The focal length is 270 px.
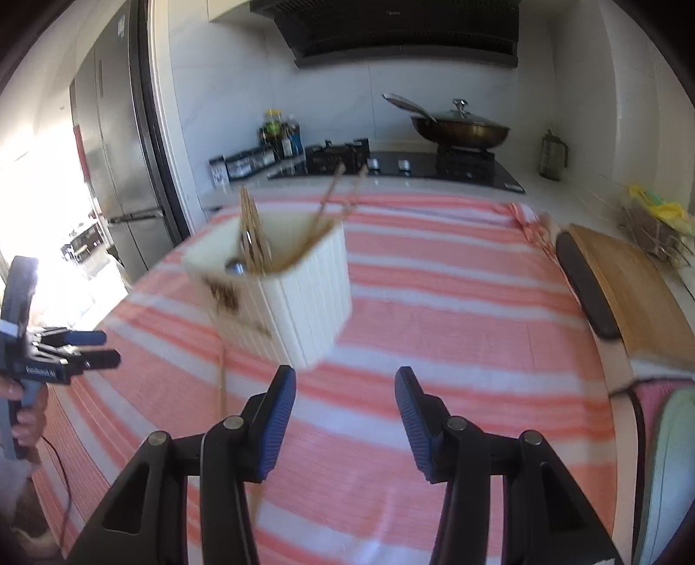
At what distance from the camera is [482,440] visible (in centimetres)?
6.4

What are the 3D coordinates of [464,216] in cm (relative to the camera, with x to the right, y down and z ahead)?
(26.0, -18.1, 51.0)

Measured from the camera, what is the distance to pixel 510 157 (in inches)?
32.37

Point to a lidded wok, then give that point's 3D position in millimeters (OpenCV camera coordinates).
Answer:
(460, 128), at (313, -458, 554)

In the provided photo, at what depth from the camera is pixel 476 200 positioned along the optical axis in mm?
492

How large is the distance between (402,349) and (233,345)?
0.207m

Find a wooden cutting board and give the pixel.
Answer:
[626, 291]

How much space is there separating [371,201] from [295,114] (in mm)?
838

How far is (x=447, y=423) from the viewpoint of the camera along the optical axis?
0.074 m

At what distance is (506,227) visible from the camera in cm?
48.4

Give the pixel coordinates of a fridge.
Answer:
(108, 173)

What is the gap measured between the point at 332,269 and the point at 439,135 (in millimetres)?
628

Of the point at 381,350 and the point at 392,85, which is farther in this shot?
the point at 392,85

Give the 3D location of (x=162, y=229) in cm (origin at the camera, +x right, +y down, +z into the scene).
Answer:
(-73.4, -29.0, 87.8)

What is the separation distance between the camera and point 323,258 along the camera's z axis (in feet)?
0.793

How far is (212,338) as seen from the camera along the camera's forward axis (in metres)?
0.332

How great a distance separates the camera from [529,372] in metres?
0.233

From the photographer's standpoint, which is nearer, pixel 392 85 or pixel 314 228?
pixel 314 228

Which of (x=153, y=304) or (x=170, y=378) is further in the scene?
(x=153, y=304)

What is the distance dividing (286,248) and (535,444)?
0.312m

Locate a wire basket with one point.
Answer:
(652, 221)
